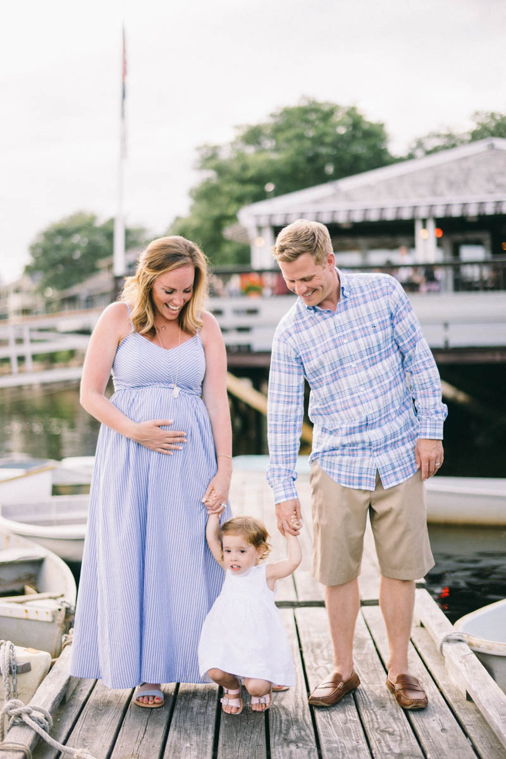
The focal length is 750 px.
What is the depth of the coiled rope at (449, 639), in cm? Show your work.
Opposite edges: (437, 648), (465, 635)
Actual size ≈ 13.0 cm
Size in pixels = √((465 - 437)² + (648 - 635)²) = 31 px
Depth = focal length · actual size / size in pixels = 750 · 13.0 / 31 = 314.5 cm
